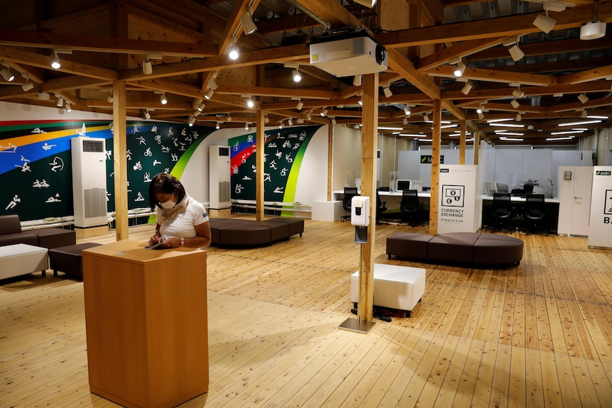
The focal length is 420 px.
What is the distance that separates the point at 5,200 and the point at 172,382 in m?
8.31

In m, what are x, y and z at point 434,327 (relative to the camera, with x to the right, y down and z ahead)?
(1.43, 1.37, 4.62)

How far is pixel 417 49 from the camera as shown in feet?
19.9

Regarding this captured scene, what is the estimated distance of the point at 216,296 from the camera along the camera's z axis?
566cm

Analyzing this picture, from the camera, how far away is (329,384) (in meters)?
3.38

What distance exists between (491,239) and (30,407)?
7.18 metres

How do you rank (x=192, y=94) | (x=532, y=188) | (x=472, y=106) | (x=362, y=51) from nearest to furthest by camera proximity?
(x=362, y=51)
(x=192, y=94)
(x=472, y=106)
(x=532, y=188)

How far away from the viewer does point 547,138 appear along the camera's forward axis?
18.4m

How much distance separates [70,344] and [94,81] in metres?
4.51

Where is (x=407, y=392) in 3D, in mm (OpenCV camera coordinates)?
(792, 1478, 3266)

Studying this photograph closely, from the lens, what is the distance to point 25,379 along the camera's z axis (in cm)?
343

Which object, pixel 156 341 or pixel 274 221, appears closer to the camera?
pixel 156 341

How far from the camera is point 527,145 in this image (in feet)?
73.2

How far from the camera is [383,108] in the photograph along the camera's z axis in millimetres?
12055

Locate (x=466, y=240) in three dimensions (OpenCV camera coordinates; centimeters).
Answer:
(289, 67, 752)

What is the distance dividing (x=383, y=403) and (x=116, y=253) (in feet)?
7.31

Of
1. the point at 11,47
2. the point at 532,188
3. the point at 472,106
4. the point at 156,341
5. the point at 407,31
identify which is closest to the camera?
the point at 156,341

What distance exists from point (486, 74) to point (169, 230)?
536 centimetres

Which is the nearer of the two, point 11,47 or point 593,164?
point 11,47

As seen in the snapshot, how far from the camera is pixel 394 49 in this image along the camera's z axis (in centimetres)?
500

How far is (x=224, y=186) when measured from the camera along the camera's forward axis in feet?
47.4

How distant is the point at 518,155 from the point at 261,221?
10162 millimetres

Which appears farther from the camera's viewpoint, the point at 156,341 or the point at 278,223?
the point at 278,223
